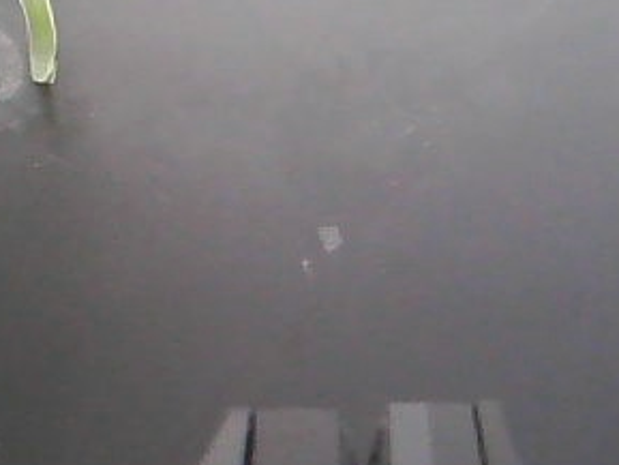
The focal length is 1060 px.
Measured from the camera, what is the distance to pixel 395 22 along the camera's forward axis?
511 millimetres

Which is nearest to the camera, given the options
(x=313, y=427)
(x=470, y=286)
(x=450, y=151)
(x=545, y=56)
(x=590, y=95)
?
(x=313, y=427)

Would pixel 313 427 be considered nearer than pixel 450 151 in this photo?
Yes

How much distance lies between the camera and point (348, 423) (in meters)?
0.307

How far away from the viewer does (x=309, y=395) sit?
1.036 feet

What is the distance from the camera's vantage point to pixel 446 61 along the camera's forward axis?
0.477 meters

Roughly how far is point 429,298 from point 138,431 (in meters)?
0.103

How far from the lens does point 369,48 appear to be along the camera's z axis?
492mm

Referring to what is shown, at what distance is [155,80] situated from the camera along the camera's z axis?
479 millimetres

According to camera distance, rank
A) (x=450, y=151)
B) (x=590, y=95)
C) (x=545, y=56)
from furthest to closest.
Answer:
(x=545, y=56), (x=590, y=95), (x=450, y=151)

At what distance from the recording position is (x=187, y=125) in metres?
0.446

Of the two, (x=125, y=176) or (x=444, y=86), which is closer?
(x=125, y=176)

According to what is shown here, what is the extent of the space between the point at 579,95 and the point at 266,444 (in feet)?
1.199

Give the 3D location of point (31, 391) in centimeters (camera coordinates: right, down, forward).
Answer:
(-8.4, 4.8, 32.6)

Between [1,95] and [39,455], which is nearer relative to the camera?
[39,455]

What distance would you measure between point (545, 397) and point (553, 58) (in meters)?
0.213

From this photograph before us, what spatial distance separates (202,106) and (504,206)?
14.7 cm

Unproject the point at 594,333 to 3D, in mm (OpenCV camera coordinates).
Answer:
(90, 32, 328)

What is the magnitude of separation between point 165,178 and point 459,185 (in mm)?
114

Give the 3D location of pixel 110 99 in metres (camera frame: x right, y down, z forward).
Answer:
(-0.087, -0.058, 0.467)

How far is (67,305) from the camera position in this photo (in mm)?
357

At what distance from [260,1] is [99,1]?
0.084 m

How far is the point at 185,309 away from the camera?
35.1 cm
